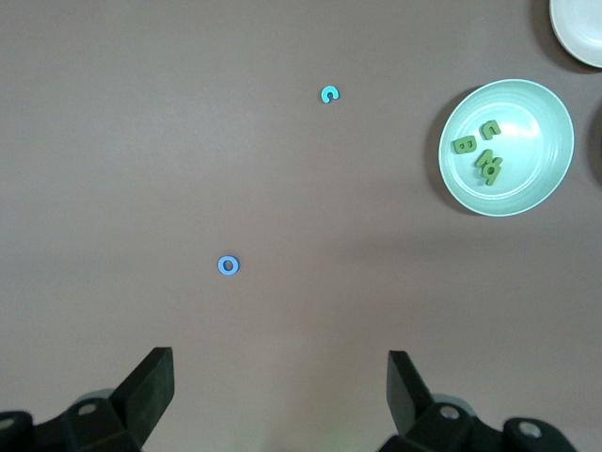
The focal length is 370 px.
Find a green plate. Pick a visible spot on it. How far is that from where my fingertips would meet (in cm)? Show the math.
Where the fingertips would meet: pixel (281, 368), depth ≈ 16.4 cm
Green plate: pixel (506, 143), depth ≈ 55.3 cm
Ahead = object depth − fingertip depth = 55.3 − 16.4 = 38.9 cm
Right of the fingertips ≈ 32.0 cm
Down from the fingertips ≈ -19.4 cm
Total distance = √(ahead² + right² + down²) = √(38.9² + 32.0² + (-19.4)²) = 54.0 cm
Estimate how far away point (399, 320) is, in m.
0.620
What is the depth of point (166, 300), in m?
0.619
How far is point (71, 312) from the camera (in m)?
0.625
